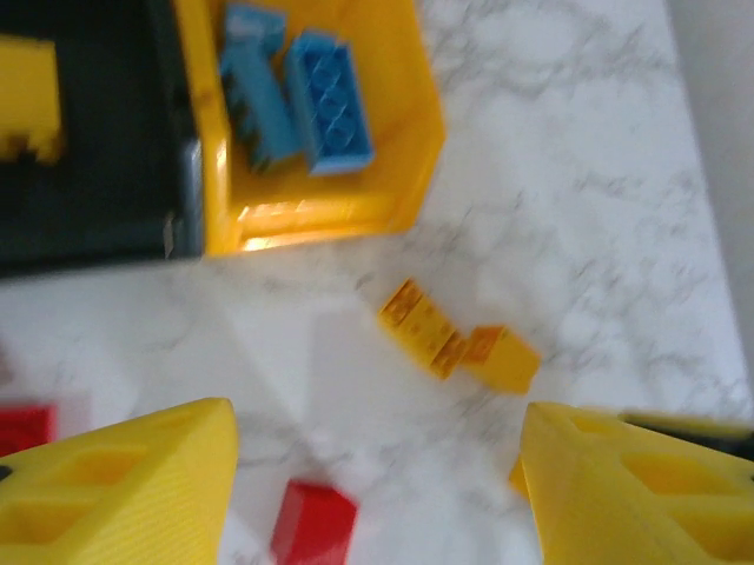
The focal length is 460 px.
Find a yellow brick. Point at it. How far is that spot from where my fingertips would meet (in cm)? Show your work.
Where the fingertips would meet: at (380, 424), depth ≈ 9.5 cm
Yellow brick: at (30, 112), depth ≈ 19.4 cm
Forward = object depth - fingertip depth = 19.4 - 9.5 = 9.9 cm
Right of the fingertips ≈ -14.8 cm
Down from the fingertips ≈ -10.1 cm
Straight-line distance = sqrt(forward^2 + right^2 + down^2) = sqrt(9.9^2 + (-14.8)^2 + (-10.1)^2) = 20.5 cm
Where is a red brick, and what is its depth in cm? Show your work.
Pixel: (312, 524)
Edges: (277, 518), (350, 536)
Size in the image = sqrt((350 - 277)^2 + (536 - 518)^2) = 75 px
Real size ≈ 4.1 cm
Distance = focal length * real size / size in the image = 460 * 4.1 / 75 = 25.1 cm
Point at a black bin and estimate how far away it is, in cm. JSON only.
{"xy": [106, 177], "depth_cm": 23.1}
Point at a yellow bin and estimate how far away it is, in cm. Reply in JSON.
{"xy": [401, 177], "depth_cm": 26.2}
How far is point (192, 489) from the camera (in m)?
0.075
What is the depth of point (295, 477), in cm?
26.0
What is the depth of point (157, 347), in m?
0.237
